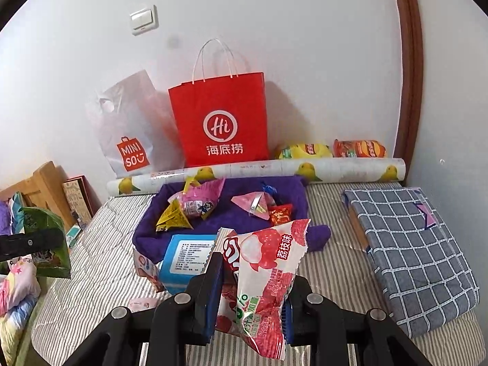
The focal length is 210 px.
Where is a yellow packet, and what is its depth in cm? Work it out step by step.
Location: (173, 218)
Edge pixels: (171, 201), (174, 228)
Apparent size = √((174 - 171)² + (228 - 201)²) = 27 px
Physical size ≈ 5.5 cm
Distance from the camera = focal length · physical size / apparent size = 210 · 5.5 / 27 = 42.8 cm
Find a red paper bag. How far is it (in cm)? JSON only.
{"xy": [220, 116], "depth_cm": 47.3}
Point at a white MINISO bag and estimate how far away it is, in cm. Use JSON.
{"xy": [131, 117], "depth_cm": 43.8}
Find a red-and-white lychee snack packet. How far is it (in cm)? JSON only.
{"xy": [270, 253], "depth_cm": 9.6}
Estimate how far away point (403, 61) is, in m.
0.411
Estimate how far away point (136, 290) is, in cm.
32.1
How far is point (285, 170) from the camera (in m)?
0.497
